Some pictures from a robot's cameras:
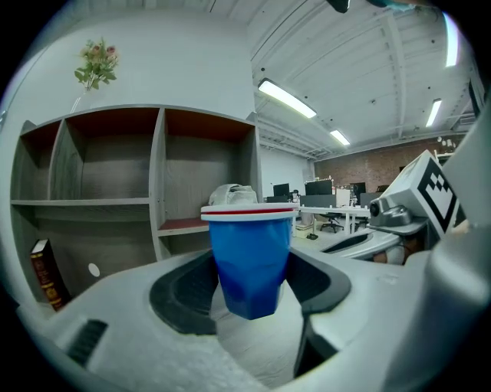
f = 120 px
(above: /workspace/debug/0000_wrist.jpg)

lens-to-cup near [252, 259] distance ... 0.06 m
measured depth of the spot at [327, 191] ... 2.05 m
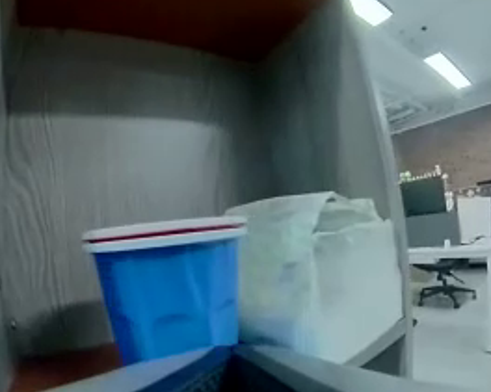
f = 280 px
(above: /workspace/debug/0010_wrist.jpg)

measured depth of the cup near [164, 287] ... 0.10 m
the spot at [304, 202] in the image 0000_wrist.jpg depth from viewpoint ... 2.46 m
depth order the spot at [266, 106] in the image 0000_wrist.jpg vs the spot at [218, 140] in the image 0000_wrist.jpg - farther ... the spot at [266, 106] in the image 0000_wrist.jpg
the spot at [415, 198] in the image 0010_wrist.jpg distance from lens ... 2.20 m
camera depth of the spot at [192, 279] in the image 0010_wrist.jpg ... 0.10 m
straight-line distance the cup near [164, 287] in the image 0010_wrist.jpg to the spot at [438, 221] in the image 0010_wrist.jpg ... 2.45 m
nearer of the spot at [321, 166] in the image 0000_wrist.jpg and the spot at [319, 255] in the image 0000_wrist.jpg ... the spot at [319, 255] in the image 0000_wrist.jpg
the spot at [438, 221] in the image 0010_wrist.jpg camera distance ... 1.99 m
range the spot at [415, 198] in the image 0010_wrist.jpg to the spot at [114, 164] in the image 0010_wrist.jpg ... 2.51 m
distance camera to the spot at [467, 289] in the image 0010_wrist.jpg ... 2.91 m
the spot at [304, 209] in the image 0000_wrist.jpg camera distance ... 2.33 m
